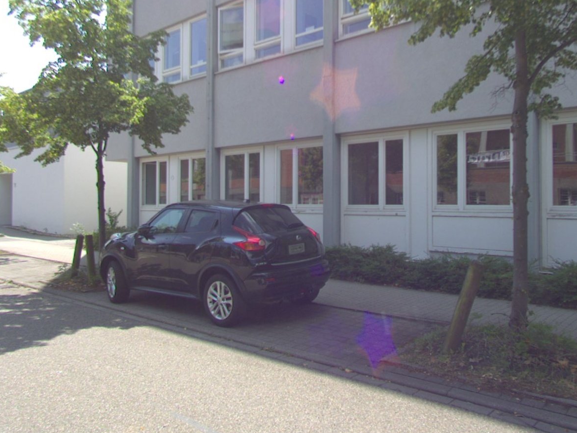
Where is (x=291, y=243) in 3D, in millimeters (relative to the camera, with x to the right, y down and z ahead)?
(44, 338, 6390)

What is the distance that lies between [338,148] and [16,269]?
28.0 feet

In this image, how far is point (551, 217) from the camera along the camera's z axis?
8.96 meters

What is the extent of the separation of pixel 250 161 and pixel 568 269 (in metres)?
9.08

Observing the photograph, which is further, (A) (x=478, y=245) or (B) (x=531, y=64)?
(A) (x=478, y=245)

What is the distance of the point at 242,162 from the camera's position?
15989mm

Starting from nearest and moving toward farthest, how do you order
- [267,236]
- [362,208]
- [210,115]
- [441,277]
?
1. [267,236]
2. [441,277]
3. [362,208]
4. [210,115]

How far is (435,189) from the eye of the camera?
34.2 ft

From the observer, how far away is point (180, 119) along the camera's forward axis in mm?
9669

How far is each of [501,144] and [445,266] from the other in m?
9.59

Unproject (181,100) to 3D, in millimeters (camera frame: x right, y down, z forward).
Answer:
(-2414, -2548, 11027)

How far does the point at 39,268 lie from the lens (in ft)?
41.6

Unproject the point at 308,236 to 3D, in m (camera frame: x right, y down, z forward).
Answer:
(0.27, 0.25, 6.52)

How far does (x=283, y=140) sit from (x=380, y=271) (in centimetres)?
546

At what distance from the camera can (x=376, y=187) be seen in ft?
43.7

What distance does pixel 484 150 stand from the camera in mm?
16693

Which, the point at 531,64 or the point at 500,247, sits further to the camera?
the point at 500,247

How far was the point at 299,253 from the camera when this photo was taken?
6393 mm

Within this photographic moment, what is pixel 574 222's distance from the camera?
28.6ft

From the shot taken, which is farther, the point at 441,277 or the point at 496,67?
the point at 441,277

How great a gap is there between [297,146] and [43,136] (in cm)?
603

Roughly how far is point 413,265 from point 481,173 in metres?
8.35

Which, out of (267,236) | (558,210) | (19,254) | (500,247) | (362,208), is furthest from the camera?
(19,254)
